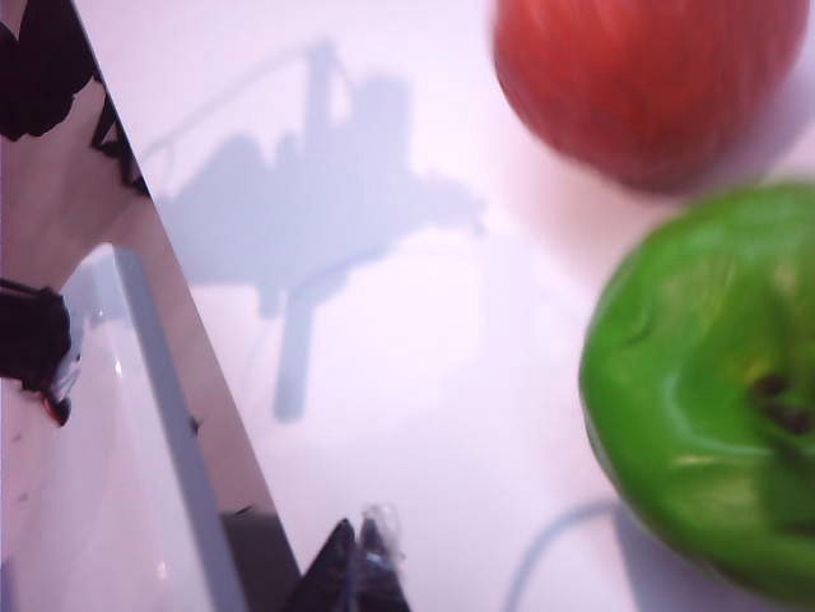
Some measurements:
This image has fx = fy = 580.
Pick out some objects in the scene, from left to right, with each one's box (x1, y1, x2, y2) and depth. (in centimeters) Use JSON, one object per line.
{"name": "red apple", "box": [494, 0, 810, 189], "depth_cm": 12.4}
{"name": "green bell pepper", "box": [579, 184, 815, 609], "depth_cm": 10.0}

